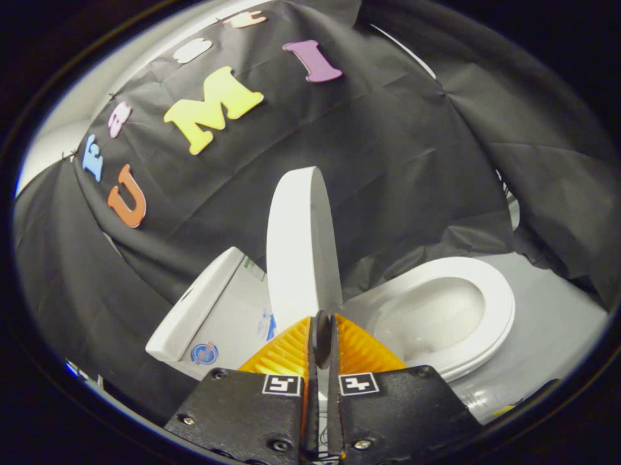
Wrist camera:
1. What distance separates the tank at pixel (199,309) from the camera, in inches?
About 11.7 in.
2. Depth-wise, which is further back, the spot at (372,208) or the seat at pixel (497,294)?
That's the spot at (372,208).
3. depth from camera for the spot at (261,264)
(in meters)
It's 1.072 m away.
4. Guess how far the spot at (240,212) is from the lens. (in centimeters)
Around 91.8 cm.
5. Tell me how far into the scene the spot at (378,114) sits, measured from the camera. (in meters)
Close to 0.724 m.
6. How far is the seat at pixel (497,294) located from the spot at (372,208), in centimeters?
roughly 73.3 cm
